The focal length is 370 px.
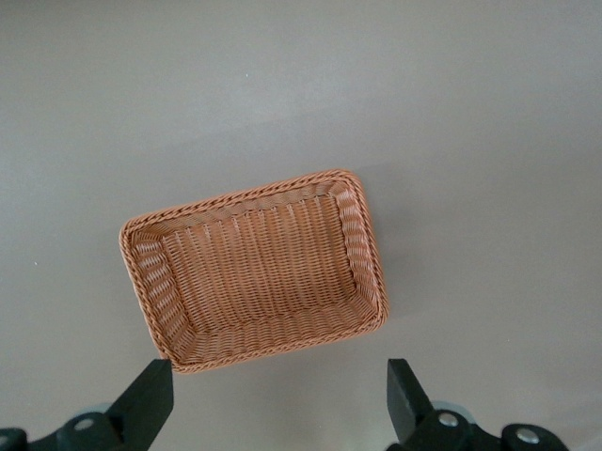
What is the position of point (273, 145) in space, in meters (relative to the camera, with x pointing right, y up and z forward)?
(-0.045, 0.125, 0.538)

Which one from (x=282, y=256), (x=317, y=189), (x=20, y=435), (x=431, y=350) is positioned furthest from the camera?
(x=431, y=350)

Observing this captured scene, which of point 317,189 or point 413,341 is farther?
point 413,341

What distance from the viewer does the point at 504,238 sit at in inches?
22.51

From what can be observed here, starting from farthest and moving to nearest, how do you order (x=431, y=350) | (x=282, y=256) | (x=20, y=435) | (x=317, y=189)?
(x=431, y=350) > (x=282, y=256) > (x=317, y=189) > (x=20, y=435)

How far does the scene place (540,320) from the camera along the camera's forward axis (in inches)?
23.58

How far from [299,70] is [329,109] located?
0.226ft

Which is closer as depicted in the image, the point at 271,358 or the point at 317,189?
the point at 317,189

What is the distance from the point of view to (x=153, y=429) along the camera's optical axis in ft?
0.438

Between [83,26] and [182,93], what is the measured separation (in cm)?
15.8

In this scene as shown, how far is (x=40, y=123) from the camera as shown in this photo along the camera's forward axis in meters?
0.524

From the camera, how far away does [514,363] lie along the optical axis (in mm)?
612

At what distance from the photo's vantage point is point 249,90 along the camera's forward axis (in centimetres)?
52.3

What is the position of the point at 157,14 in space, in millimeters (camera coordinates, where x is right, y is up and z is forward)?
(-203, 299, 501)

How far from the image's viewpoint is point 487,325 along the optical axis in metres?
0.598

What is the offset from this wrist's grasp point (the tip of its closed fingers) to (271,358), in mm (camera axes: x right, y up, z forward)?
(-43, -150, 435)

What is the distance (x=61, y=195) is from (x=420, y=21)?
0.584 m

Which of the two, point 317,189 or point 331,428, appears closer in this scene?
point 317,189

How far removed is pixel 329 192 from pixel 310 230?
0.066 metres

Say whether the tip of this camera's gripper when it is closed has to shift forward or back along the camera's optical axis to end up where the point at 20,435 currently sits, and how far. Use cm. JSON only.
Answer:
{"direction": "back", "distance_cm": 6.6}

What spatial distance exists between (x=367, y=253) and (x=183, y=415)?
419 mm

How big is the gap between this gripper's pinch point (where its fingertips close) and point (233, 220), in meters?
0.409

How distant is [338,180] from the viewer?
498 mm

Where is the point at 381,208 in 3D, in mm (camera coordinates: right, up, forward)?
(119, 33, 559)

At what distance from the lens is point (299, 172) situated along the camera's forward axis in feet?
1.793

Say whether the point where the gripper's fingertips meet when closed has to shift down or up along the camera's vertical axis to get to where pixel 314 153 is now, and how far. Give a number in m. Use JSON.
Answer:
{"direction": "up", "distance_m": 0.175}

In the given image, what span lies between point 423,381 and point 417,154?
379 mm
